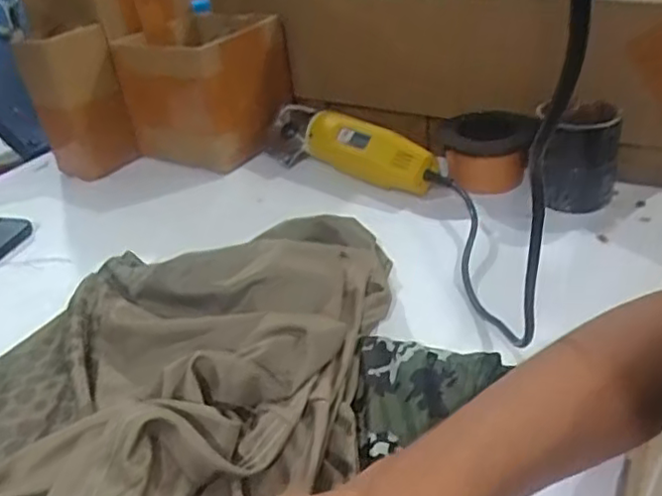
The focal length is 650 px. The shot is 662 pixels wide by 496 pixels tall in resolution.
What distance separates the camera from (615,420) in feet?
1.113

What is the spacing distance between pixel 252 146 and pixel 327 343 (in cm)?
45.0

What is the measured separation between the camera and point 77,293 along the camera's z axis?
57.5 cm

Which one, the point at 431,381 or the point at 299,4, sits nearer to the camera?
the point at 431,381

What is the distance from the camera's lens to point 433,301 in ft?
1.878

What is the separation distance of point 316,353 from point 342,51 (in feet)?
1.706

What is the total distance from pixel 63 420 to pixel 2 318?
21.4 cm

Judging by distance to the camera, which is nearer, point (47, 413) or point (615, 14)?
point (47, 413)

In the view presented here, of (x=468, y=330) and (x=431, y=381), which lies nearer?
(x=431, y=381)

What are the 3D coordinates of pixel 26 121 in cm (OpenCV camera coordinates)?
(-49.9, -20.8, 109.4)

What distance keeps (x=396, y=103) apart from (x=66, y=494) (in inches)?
29.98

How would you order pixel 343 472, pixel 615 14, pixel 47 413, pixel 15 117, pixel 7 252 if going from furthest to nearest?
pixel 15 117 > pixel 7 252 > pixel 615 14 > pixel 47 413 > pixel 343 472

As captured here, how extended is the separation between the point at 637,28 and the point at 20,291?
2.132 feet

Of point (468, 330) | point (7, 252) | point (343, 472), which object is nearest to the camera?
point (343, 472)

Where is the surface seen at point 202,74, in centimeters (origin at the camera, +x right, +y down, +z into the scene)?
(-14.4, -19.6, 74.4)

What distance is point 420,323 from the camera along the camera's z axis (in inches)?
21.88

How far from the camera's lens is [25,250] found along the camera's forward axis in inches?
29.20

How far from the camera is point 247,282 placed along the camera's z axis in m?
0.512

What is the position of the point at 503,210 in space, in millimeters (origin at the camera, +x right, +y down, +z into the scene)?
(180, -39, 672)

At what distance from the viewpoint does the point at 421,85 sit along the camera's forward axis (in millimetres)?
930

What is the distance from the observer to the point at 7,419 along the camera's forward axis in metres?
0.474

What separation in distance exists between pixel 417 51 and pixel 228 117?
0.823 ft

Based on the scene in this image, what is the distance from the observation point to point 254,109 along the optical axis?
82.1cm
